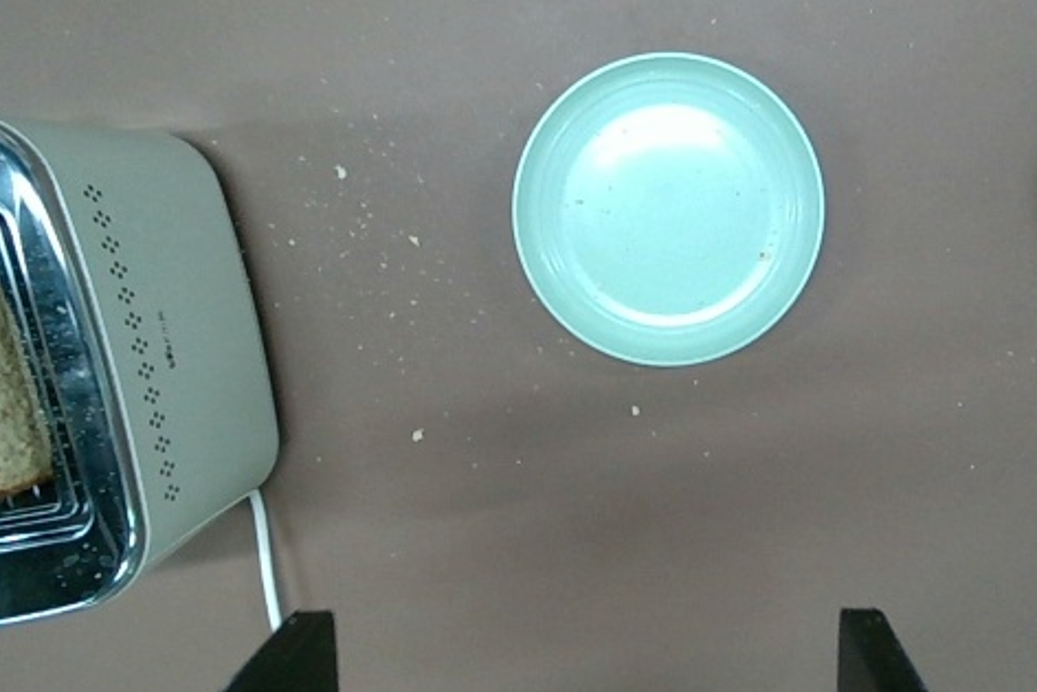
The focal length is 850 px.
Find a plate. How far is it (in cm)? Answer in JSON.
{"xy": [668, 181], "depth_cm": 55.4}
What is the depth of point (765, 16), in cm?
54.4
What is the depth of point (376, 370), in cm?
57.9
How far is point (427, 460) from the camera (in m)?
0.587
